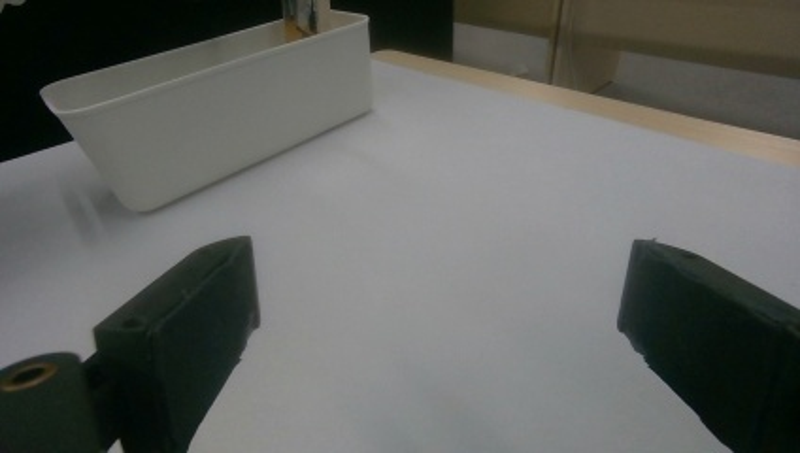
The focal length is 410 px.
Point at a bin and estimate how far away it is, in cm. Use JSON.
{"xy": [216, 104], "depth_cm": 33.4}
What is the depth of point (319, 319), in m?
0.239
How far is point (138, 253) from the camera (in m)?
0.301
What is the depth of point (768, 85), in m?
1.918
